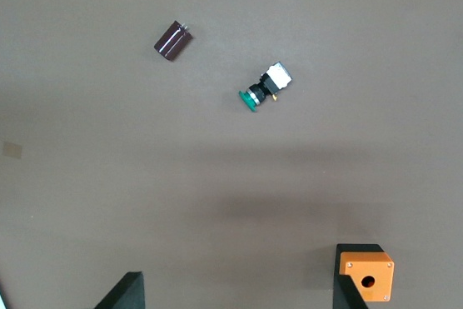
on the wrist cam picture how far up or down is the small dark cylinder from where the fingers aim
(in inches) up by 8.1
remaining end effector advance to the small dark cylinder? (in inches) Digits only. 13.0
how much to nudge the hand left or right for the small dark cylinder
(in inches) left by 4.4
